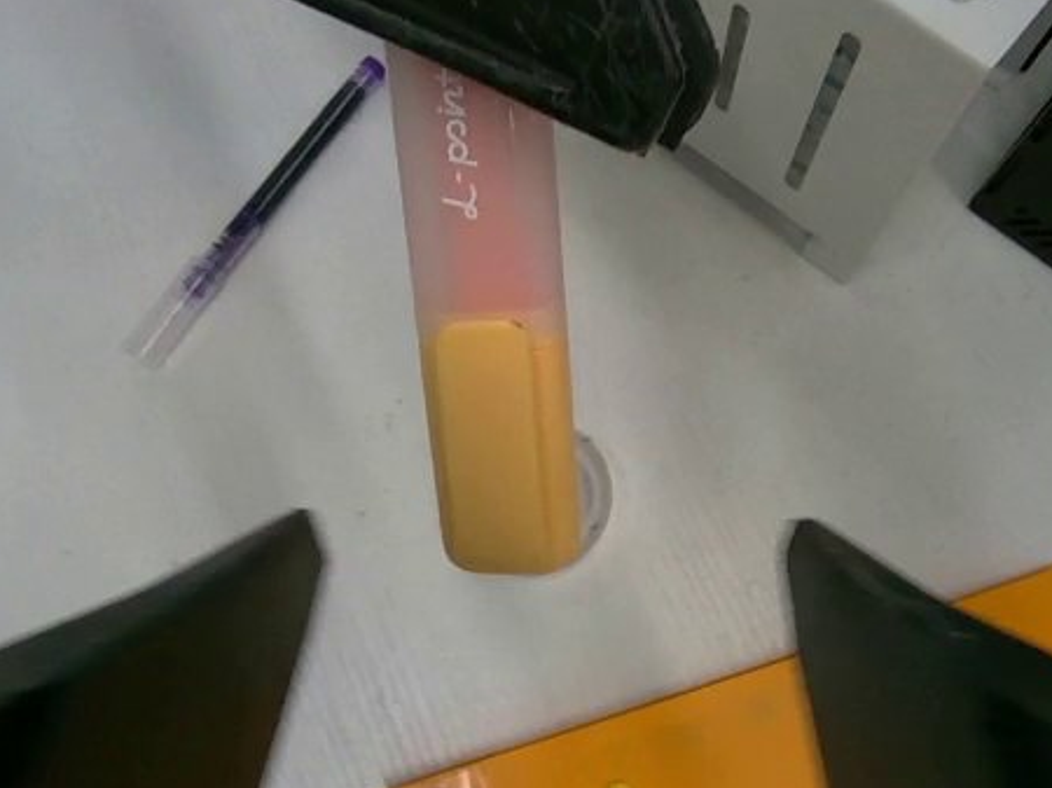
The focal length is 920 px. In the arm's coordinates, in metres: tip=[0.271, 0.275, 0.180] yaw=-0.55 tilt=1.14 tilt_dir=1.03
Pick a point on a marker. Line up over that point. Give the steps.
Marker: at (485, 330)
Spot straight below the gripper: (551, 538)
Error right in the picture ≈ -0.010 m
Error up in the picture ≈ 0.027 m
Picture right, in the arm's axes = (cos(yaw), sin(yaw)) = (cos(-0.55), sin(-0.55)) = (0.853, -0.523)
Picture up, in the arm's axes = (-sin(yaw), cos(yaw)) = (0.523, 0.853)
Move = error right · picture right + error up · picture up = -0.010 · (0.853, -0.523) + 0.027 · (0.523, 0.853) = (0.006, 0.028) m
New position = tip + move = (0.271, 0.275) + (0.006, 0.028) = (0.277, 0.303) m
Distance to move = √(0.006² + 0.028²) = 0.029 m
Lined up before moving (within 0.02 m)? 0.029 ≥ 0.02, so no
